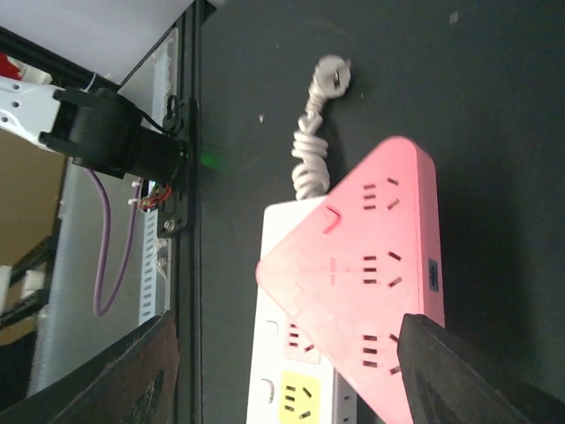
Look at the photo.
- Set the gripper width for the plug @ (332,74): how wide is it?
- Approx. 1.2 inches.
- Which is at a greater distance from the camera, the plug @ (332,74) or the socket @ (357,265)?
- The plug.
